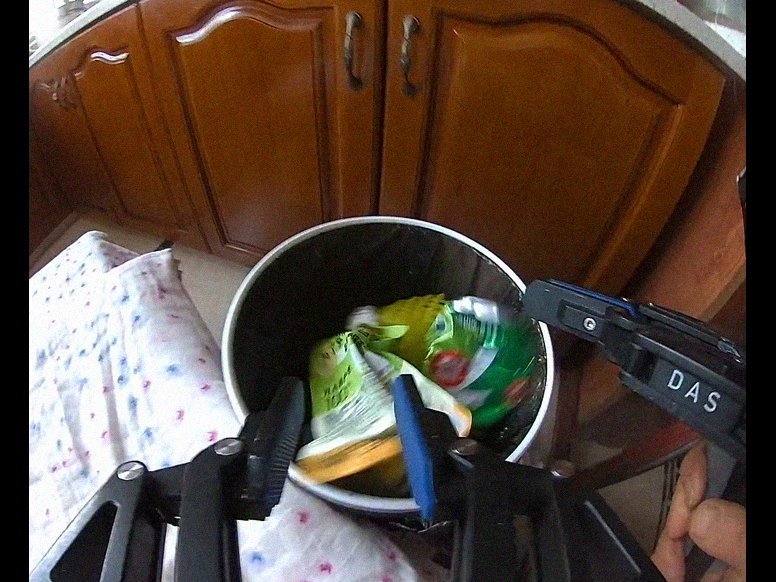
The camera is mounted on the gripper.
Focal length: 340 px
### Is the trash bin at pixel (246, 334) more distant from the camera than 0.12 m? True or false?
True.

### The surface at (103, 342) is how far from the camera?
Roughly 0.181 m.

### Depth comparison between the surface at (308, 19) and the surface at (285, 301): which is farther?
The surface at (308, 19).

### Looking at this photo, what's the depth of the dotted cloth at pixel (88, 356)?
Roughly 0.172 m.

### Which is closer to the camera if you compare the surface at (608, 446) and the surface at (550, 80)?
The surface at (550, 80).

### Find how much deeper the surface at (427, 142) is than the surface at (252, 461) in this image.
Roughly 0.356 m.

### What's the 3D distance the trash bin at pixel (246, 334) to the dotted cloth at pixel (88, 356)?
Roughly 0.139 m.

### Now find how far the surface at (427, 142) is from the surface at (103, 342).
Roughly 0.433 m.

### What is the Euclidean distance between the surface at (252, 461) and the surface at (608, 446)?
Roughly 0.703 m.

